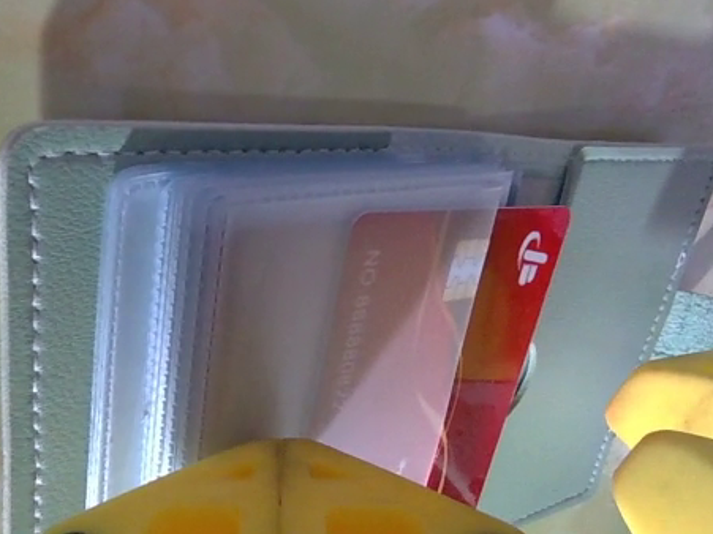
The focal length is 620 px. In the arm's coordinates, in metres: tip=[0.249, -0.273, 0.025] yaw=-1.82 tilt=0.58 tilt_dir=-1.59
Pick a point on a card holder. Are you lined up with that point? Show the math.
Card holder: at (637, 199)
Spot straight below the gripper: (280, 433)
Gap right in the image ≈ 0.097 m
Gap up in the image ≈ 0.021 m
Image right, in the arm's axes = (cos(yaw), sin(yaw)) = (cos(-1.82), sin(-1.82)) = (-0.247, -0.969)
Image up, in the arm's axes = (-sin(yaw), cos(yaw)) = (0.969, -0.247)
Move = gap right · image right + gap up · image up = 0.097 · (-0.247, -0.969) + 0.021 · (0.969, -0.247) = (-0.004, -0.099) m
Target = tip + move = (0.249, -0.273) + (-0.004, -0.099) = (0.245, -0.372) m
Distance to move = √((-0.004)² + (-0.099)²) = 0.099 m
Lined up (within 0.02 m)? 0.099 ≥ 0.02, so no
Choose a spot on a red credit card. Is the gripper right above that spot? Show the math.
Red credit card: at (528, 236)
Spot straight below the gripper: (280, 433)
Gap right in the image ≈ 0.051 m
Gap up in the image ≈ 0.023 m
Image right, in the arm's axes = (cos(yaw), sin(yaw)) = (cos(-1.82), sin(-1.82)) = (-0.247, -0.969)
Image up, in the arm's axes = (-sin(yaw), cos(yaw)) = (0.969, -0.247)
Move = gap right · image right + gap up · image up = 0.051 · (-0.247, -0.969) + 0.023 · (0.969, -0.247) = (0.010, -0.055) m
Target = tip + move = (0.249, -0.273) + (0.010, -0.055) = (0.259, -0.328) m
Distance to move = √(0.010² + (-0.055)²) = 0.056 m
Lined up (within 0.02 m)? 0.056 ≥ 0.02, so no
